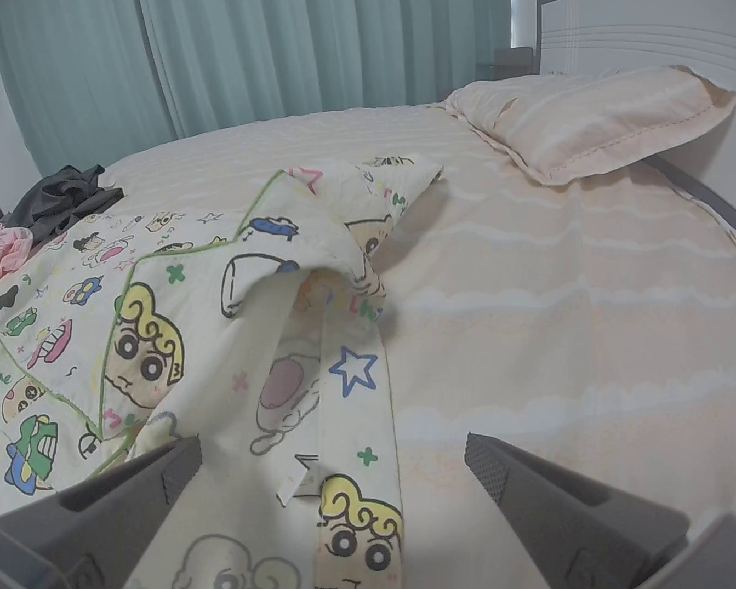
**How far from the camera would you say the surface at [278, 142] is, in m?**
0.569 m.

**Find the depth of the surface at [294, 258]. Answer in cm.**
9.7 cm.

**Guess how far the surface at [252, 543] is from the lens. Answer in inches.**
2.7 in.

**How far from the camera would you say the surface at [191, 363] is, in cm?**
9.0 cm.

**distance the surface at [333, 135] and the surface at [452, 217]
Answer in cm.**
43.9 cm.

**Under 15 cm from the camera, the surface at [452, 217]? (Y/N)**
N.

